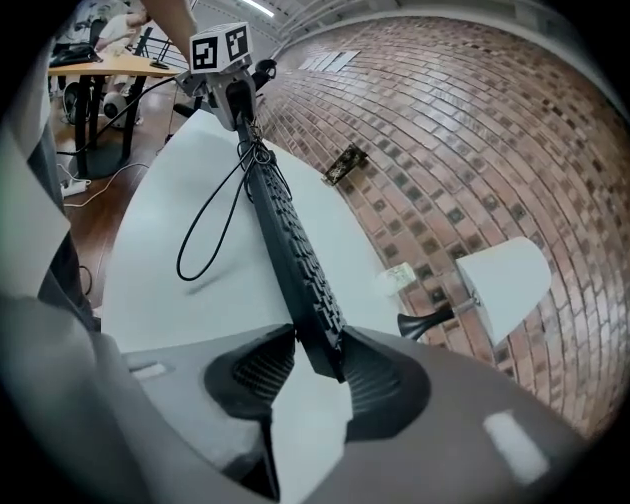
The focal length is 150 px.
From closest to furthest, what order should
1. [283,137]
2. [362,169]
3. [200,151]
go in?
1. [200,151]
2. [362,169]
3. [283,137]

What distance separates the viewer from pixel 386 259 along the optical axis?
1.642 ft

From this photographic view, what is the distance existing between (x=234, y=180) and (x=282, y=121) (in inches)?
57.71

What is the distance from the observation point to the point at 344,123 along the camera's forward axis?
668mm

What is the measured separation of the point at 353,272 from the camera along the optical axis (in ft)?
1.069

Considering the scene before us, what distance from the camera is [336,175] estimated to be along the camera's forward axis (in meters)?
0.592

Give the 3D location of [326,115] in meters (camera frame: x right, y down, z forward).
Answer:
(0.070, -0.878, 0.768)

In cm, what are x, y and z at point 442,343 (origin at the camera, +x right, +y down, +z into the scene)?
(39.5, 28.7, 34.1)

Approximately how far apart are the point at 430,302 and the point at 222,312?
1.734ft

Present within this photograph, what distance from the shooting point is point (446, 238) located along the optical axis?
14.66 inches

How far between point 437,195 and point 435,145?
0.202 meters

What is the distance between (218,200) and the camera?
18.0cm

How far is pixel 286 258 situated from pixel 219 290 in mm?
75

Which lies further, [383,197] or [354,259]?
[383,197]

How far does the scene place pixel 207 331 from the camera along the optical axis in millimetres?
101

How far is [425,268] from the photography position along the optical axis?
41.0cm

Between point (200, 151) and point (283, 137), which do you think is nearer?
point (200, 151)
